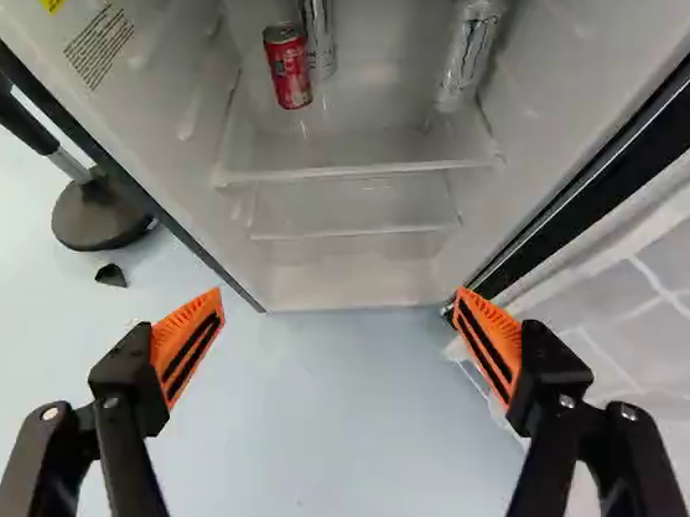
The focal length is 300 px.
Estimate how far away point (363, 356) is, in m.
0.651
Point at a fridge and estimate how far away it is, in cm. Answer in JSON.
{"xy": [139, 108], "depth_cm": 26.4}
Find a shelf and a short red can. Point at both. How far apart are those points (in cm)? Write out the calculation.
Shelf: pixel (354, 169), depth ~ 40.0 cm
Short red can: pixel (289, 67), depth ~ 40.2 cm
Offset across the image ~ 16.6 cm
Depth offset = 40.2 - 40.0 = 0.2 cm
Straight-line distance = sqrt(offset across the image**2 + depth offset**2) = sqrt(16.6**2 + 0.2**2) = 16.6 cm
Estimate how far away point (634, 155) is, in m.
0.223
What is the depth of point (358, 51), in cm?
51.5
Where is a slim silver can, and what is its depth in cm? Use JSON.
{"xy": [318, 27], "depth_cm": 42.6}
